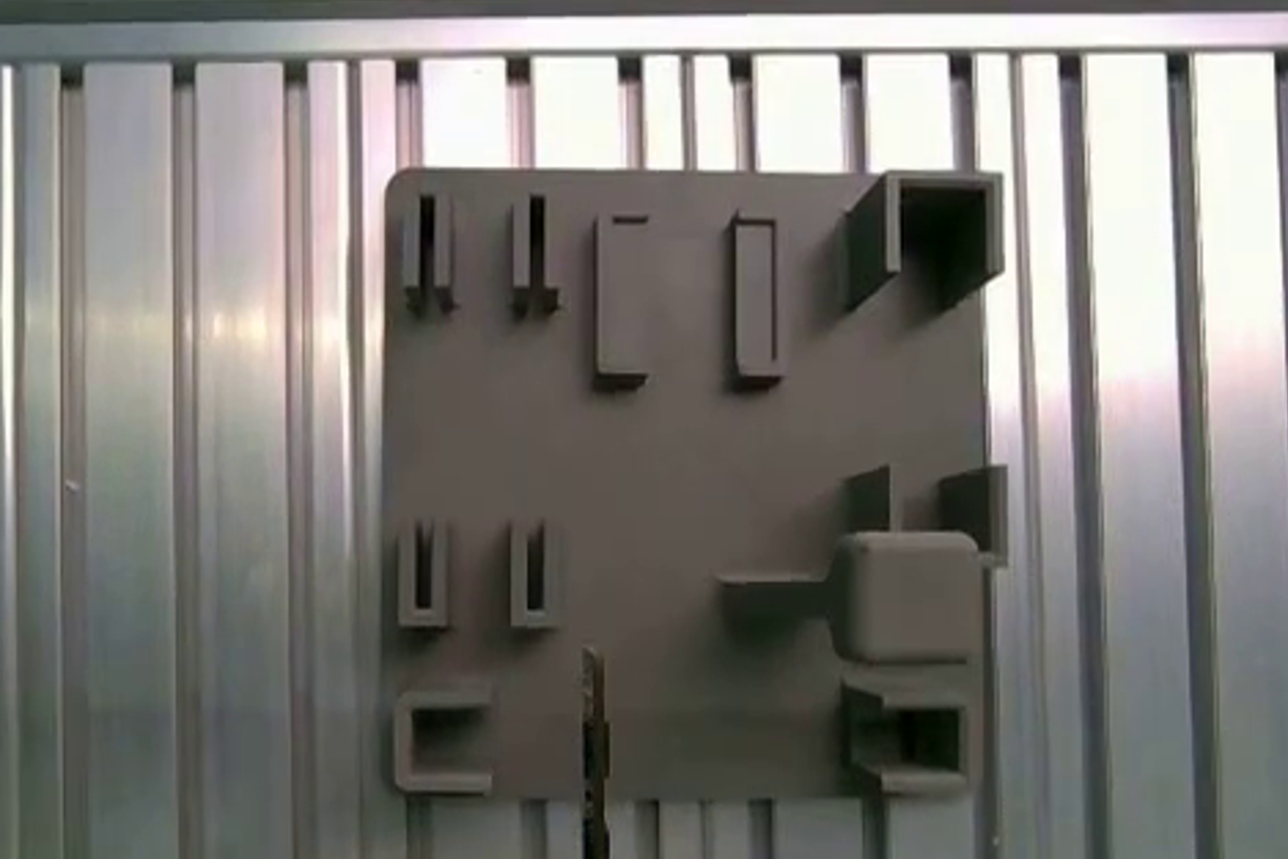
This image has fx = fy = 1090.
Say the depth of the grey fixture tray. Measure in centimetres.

37.0

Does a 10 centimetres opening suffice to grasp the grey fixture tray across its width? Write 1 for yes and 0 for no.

0

